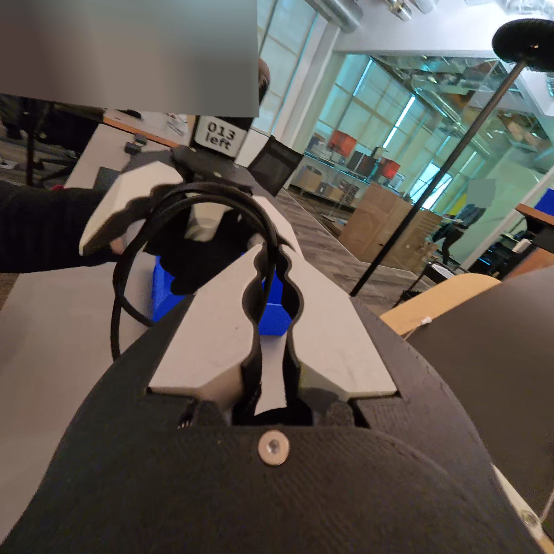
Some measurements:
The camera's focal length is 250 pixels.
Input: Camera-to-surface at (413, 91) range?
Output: 4936 mm
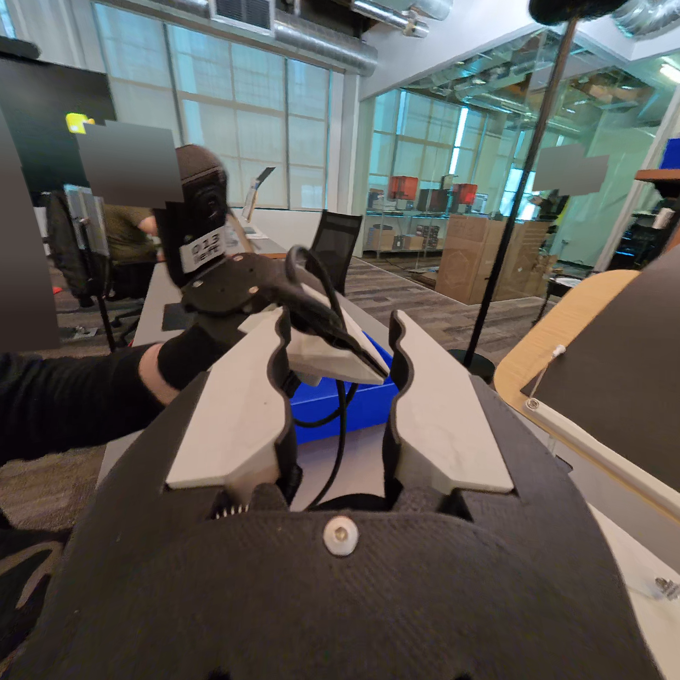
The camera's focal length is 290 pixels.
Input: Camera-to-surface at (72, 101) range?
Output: 2459 mm
